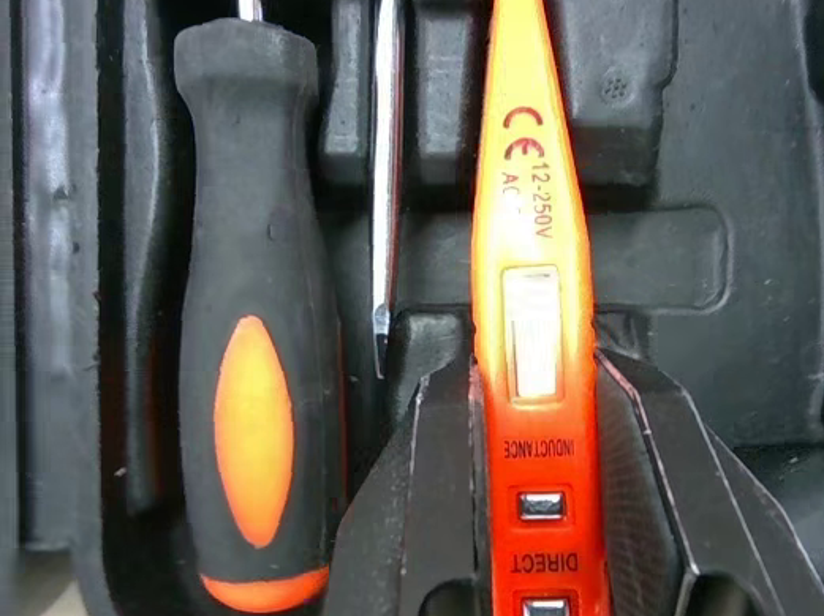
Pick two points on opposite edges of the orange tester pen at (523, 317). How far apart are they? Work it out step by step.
Actual size ≈ 1.8 cm
Opposite edges: (471, 320), (593, 313)
Apparent size = √((593 − 471)² + (320 − 313)²) = 122 px
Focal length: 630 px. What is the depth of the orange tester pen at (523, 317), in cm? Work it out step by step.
Depth = focal length × actual size / apparent size = 630 × 1.8 / 122 = 9.3 cm
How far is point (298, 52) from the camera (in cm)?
10.2
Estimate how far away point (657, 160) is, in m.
0.110
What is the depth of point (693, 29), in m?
0.120
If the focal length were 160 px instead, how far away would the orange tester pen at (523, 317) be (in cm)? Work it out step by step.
Depth = focal length × actual size / apparent size = 160 × 1.8 / 122 = 2.4 cm
